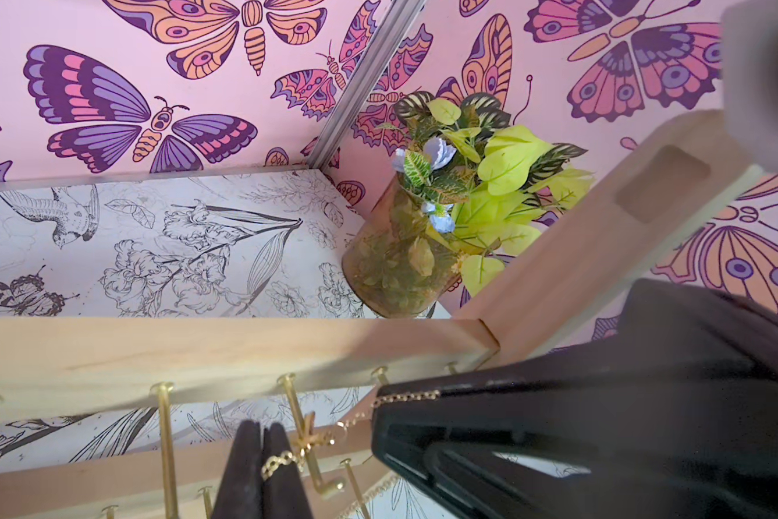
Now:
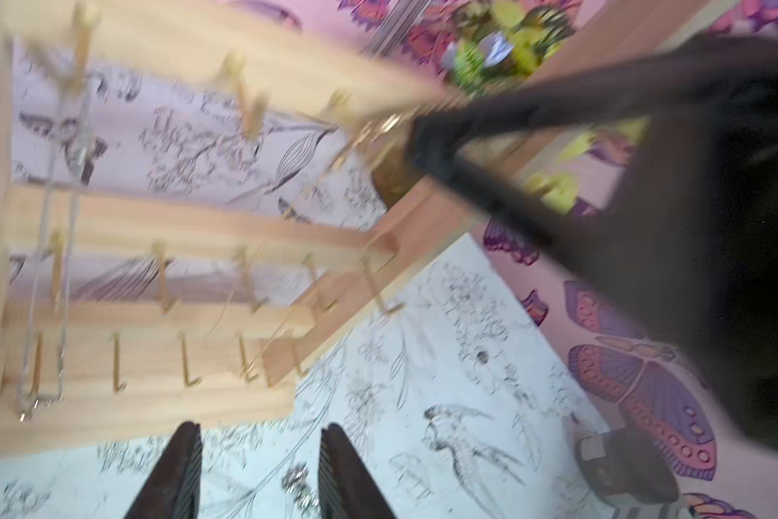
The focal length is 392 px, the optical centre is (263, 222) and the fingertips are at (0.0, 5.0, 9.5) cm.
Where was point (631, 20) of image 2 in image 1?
[582, 242]
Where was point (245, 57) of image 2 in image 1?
[172, 384]
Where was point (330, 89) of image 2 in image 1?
[273, 377]
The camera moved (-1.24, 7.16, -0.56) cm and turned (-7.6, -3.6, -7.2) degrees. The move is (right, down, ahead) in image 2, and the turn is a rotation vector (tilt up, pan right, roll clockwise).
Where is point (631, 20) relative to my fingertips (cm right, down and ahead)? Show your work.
Same point in image 1: (582, 242)
Lens distortion: small
Without the rotation = (582, 242) rotated by (7.6, 3.6, 7.2) degrees = (621, 233)
Disparity in y = 233 − 20 = 213 px
Pixels from centre = 233 − 222 = 11 px
Depth = (focal length × move down − pixels from centre × move ahead) ÷ disparity = (392 × 7.16 − 11 × (-0.56)) ÷ 213 = (2806.72 − (-6.16)) ÷ 213 = 2812.88 ÷ 213 = 13.2 cm
Right of the camera ≈ 12.5 cm
Down from the camera ≈ -6.4 cm
Offset = (right, down, depth) − fingertips = (12.5, -6.4, 13.2) − (0.0, 5.0, 9.5) = (12.5, -11.4, 3.7) cm
Between the fingers? no
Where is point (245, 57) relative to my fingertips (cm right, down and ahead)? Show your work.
Same point in image 1: (172, 384)
Lens distortion: small
Without the rotation = (172, 384) rotated by (7.6, 3.6, 7.2) degrees = (186, 314)
Disparity in y = 314 − 57 = 257 px
Pixels from centre = 314 − 222 = 92 px
Depth = (focal length × move down − pixels from centre × move ahead) ÷ disparity = (392 × 7.16 − 92 × (-0.56)) ÷ 257 = (2806.72 − (-51.52)) ÷ 257 = 2858.24 ÷ 257 = 11.1 cm
Right of the camera ≈ -0.5 cm
Down from the camera ≈ -4.4 cm
Offset = (right, down, depth) − fingertips = (-0.5, -4.4, 11.1) − (0.0, 5.0, 9.5) = (-0.5, -9.4, 1.6) cm
Between the fingers? no
